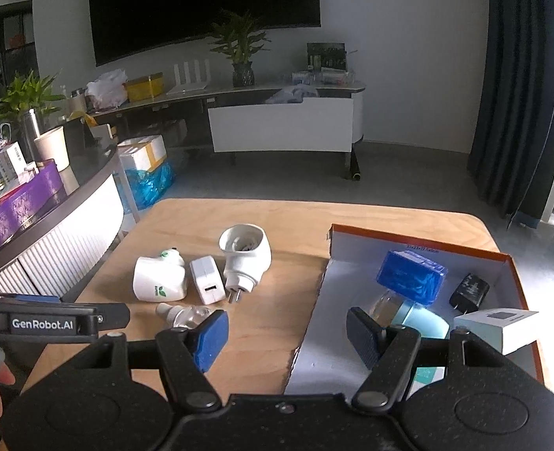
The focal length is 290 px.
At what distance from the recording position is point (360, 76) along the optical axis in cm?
134.1

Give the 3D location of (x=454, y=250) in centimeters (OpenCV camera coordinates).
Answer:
(19.8, 2.6, 28.4)

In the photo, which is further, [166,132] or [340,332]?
[166,132]

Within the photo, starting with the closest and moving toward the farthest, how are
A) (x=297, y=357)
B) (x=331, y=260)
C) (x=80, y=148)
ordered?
(x=297, y=357) → (x=331, y=260) → (x=80, y=148)

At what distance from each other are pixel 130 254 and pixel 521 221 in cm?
139.2

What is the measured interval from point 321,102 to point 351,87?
0.206 metres

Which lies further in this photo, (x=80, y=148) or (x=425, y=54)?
(x=425, y=54)

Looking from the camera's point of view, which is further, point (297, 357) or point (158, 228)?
point (158, 228)

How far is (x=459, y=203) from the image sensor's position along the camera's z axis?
45.02 inches

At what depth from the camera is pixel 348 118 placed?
3.540 feet

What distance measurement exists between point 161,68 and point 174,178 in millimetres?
687

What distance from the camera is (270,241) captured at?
39.5 centimetres

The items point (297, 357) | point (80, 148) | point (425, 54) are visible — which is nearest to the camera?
point (297, 357)

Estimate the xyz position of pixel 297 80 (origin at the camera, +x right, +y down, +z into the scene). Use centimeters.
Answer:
(8.4, -64.6, 119.3)

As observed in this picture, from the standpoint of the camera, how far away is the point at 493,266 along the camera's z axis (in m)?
0.269

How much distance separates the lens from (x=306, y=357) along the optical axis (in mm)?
246

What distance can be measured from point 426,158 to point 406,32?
0.715 m

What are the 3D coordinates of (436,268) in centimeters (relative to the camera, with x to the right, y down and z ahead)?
(14.3, 3.7, 23.4)

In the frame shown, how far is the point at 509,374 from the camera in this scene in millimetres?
50

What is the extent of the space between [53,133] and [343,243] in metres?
0.708

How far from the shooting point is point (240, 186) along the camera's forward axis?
1358 millimetres

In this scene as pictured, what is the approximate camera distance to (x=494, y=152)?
1.049m

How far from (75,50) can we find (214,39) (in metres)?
1.070
